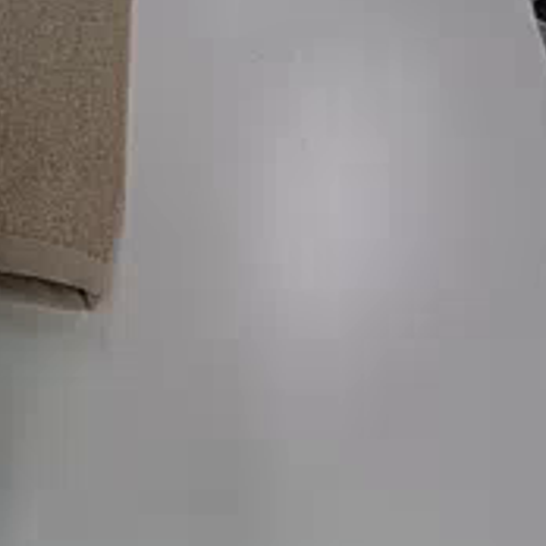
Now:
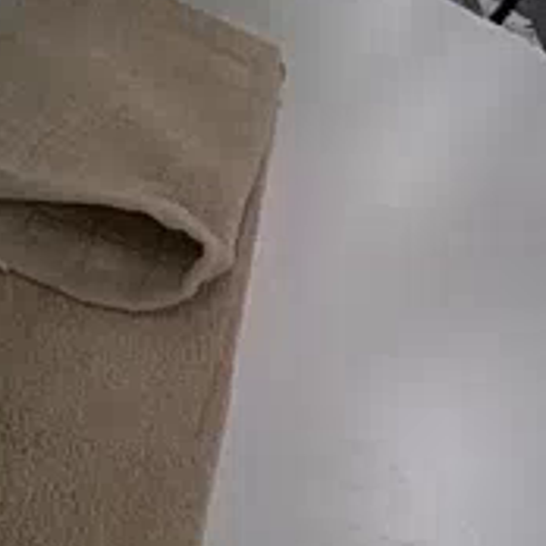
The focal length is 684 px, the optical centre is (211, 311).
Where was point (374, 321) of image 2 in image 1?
out of view
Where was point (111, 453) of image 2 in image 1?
out of view
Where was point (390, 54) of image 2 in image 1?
out of view
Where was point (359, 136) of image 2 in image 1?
out of view
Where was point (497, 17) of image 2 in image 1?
out of view
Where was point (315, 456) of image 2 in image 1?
out of view
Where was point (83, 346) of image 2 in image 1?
out of view
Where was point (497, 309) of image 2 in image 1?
out of view
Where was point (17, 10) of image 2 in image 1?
out of view
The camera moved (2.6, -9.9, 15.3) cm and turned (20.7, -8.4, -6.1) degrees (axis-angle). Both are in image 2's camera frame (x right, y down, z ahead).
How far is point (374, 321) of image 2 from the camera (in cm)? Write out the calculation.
In image 1: out of view, so can't triangulate
Estimated depth ≈ 36.8 cm
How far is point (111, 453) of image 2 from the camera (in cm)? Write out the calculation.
In image 1: out of view, so can't triangulate
Estimated depth ≈ 24.5 cm
